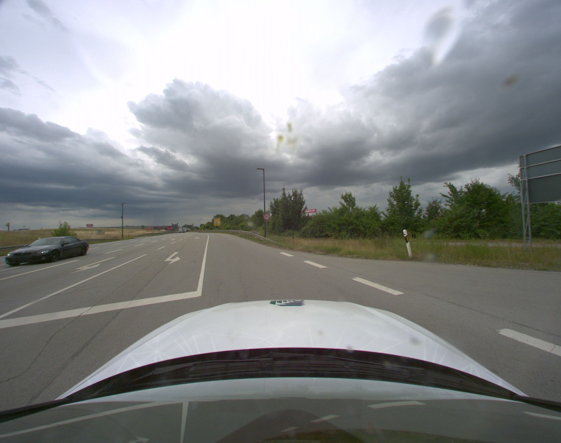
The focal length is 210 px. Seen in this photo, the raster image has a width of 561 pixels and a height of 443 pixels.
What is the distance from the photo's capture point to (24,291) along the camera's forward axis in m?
5.70

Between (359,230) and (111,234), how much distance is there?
61.7 metres

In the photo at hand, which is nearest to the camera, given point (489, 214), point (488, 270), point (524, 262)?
point (488, 270)

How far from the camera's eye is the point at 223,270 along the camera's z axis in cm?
722

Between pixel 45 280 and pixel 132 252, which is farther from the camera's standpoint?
pixel 132 252

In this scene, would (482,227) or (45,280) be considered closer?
(45,280)

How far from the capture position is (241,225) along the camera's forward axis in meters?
53.9

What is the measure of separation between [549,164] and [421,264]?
22.4ft

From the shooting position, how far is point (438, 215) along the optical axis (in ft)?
57.5

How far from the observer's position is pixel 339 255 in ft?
31.4

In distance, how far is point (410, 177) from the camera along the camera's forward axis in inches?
741

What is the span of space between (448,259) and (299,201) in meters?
19.7

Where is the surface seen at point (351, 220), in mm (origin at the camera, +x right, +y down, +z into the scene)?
(6144, -21, 19131)

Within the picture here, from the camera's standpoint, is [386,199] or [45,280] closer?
[45,280]

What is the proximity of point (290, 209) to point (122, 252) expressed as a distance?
16.9 meters

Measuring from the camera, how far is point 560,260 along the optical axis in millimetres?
5993

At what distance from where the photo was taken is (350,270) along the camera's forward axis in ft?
20.6

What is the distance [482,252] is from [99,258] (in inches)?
720

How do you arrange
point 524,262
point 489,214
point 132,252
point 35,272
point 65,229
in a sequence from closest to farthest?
point 524,262 < point 35,272 < point 132,252 < point 489,214 < point 65,229

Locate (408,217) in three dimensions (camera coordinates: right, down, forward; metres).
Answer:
(10.24, -0.25, 17.28)

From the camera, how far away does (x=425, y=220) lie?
17546 millimetres

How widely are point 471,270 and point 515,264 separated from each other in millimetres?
1854

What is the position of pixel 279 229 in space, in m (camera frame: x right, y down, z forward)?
(-0.72, 1.29, 28.70)
